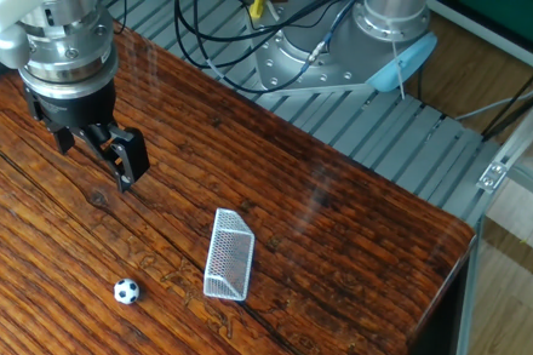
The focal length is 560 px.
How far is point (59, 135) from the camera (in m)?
0.63
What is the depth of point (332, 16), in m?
0.90
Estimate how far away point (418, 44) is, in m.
0.84
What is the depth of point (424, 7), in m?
0.79
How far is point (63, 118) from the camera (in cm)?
52.2
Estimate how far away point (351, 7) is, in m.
0.89
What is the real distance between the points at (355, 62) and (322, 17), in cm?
9.2
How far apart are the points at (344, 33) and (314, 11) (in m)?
0.07
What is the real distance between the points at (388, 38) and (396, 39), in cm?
1.2
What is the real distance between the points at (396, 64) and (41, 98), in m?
0.57
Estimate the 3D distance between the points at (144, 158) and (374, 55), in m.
0.47
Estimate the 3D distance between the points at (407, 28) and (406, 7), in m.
0.04
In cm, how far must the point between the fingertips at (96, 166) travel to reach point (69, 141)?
4.5
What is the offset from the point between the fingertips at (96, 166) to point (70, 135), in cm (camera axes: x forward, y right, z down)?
0.2, -3.0, -3.7
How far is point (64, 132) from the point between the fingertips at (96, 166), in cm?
5.2
